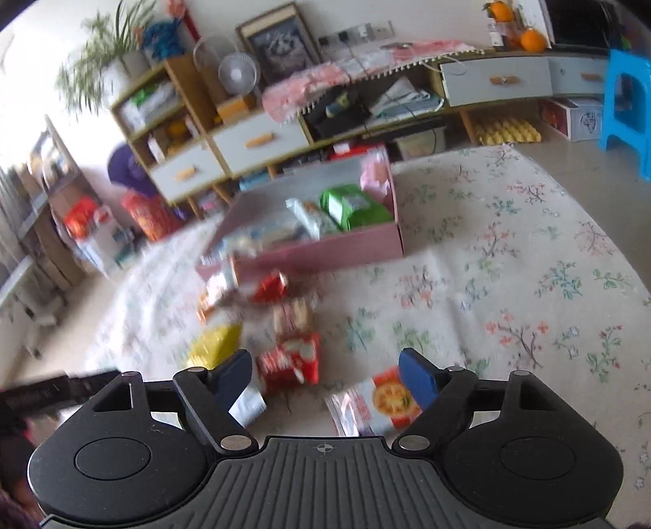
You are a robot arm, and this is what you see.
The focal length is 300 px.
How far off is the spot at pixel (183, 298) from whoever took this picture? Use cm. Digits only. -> 40.3
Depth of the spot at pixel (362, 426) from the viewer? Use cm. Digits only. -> 18.9
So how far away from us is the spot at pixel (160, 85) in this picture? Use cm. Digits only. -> 90.5
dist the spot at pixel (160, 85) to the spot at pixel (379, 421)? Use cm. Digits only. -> 134.1
